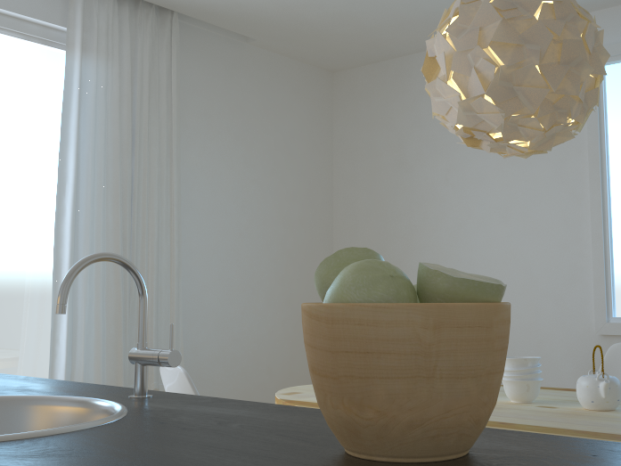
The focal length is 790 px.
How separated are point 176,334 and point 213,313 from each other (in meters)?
0.36

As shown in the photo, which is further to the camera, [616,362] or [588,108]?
[616,362]

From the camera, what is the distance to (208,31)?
475 cm

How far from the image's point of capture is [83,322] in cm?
391

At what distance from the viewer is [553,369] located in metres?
4.37

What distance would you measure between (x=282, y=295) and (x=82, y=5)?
2127mm

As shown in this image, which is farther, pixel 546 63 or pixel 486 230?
pixel 486 230

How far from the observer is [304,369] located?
5221 millimetres

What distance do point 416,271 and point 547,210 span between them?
967mm

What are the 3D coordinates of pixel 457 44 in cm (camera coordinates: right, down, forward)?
(48, -62, 254)

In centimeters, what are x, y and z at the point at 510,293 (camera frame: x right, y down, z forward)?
(117, 36, 458)

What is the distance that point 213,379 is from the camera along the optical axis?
183 inches

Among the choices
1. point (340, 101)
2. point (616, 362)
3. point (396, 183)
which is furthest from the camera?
point (340, 101)

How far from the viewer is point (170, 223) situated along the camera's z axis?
14.4ft

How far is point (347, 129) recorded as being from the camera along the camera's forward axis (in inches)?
216

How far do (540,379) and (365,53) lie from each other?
2.92m

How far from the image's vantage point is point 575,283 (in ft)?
14.2

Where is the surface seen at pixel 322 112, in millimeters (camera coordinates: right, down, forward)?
(82, -842, 5494)

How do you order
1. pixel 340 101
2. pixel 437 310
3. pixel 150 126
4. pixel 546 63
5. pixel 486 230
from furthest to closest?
1. pixel 340 101
2. pixel 486 230
3. pixel 150 126
4. pixel 546 63
5. pixel 437 310

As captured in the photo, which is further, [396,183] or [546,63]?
[396,183]

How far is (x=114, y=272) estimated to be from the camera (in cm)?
406

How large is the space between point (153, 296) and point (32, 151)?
0.95 metres

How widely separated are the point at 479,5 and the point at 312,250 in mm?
2977
